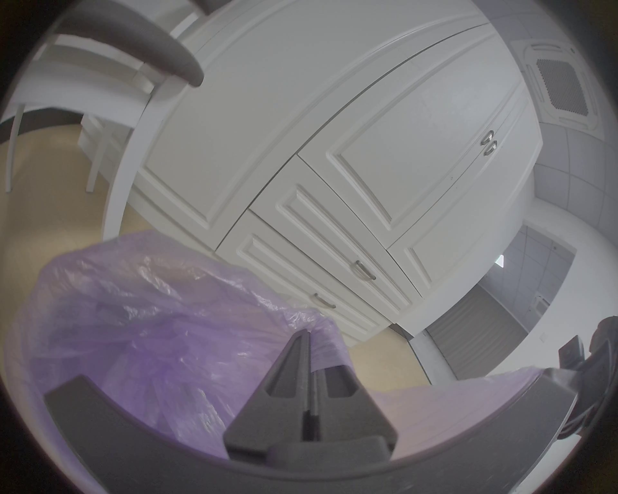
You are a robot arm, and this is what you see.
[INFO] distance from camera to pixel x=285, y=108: 31.5 centimetres
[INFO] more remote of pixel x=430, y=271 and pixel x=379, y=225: pixel x=430, y=271
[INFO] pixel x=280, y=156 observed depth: 36.6 centimetres
